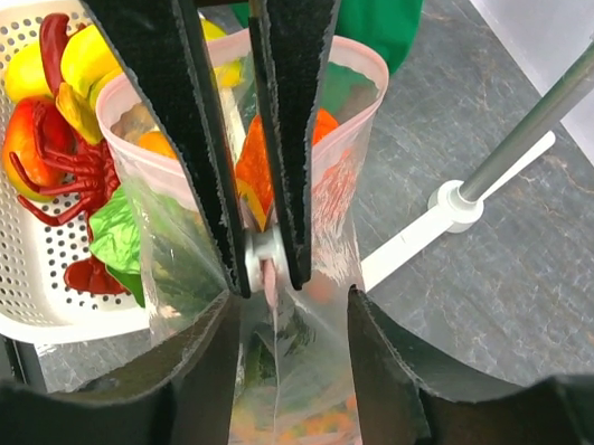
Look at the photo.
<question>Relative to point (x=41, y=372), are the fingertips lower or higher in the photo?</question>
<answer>The fingertips are higher in the photo.</answer>
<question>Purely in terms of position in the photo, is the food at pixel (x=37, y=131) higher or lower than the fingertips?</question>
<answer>The food at pixel (x=37, y=131) is higher in the photo.</answer>
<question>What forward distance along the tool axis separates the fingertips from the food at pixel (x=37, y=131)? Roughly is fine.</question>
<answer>Close to 26 centimeters.</answer>
